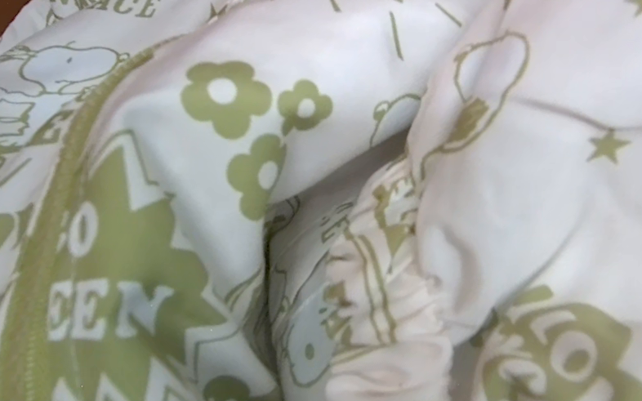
Looking through the camera, the spot at (86, 82) is about 8 inches away.
From where the picture was taken, the spot at (574, 184) is about 3 inches away.
The image puts the spot at (223, 159) at a depth of 4 inches.
Judging by eye, the spot at (501, 102) is 3 inches from the camera.
Judging by eye, the spot at (606, 341) is 3 inches from the camera.
The camera sees the spot at (371, 118) at a depth of 5 inches.
